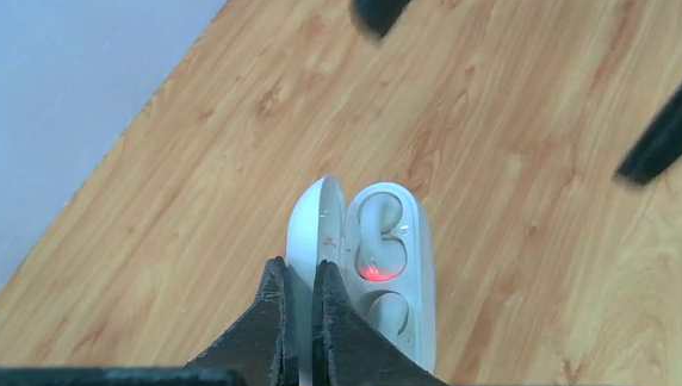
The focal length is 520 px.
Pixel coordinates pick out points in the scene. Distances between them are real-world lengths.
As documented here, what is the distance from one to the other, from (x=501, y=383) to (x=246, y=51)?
44.5 cm

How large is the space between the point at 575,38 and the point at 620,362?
308 millimetres

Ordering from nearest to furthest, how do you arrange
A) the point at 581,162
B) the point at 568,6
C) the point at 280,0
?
the point at 581,162 → the point at 568,6 → the point at 280,0

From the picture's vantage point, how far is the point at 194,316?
436 mm

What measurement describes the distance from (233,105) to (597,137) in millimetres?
357

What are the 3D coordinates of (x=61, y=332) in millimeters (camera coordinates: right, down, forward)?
(-258, 129, 455)

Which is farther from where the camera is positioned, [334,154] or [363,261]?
[334,154]

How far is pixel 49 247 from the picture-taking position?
20.19 inches

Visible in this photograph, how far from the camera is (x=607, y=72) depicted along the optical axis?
1.578 feet

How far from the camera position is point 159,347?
16.86 inches

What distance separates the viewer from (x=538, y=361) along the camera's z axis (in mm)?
363

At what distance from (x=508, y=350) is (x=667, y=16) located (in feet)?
1.170

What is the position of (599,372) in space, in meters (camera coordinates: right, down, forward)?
(0.174, 0.121, 0.352)

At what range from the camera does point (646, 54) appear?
1.583 ft

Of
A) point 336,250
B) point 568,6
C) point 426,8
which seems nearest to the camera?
point 336,250

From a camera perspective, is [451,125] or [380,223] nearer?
[380,223]

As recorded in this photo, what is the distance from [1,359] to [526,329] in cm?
46.0

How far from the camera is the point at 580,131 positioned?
0.454 metres

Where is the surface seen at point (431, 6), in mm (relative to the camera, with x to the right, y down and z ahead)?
(97, -204, 577)

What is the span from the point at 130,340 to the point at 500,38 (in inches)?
17.89

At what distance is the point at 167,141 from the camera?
0.555m

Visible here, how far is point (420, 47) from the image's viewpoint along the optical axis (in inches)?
21.58

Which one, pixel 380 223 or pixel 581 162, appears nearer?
pixel 380 223
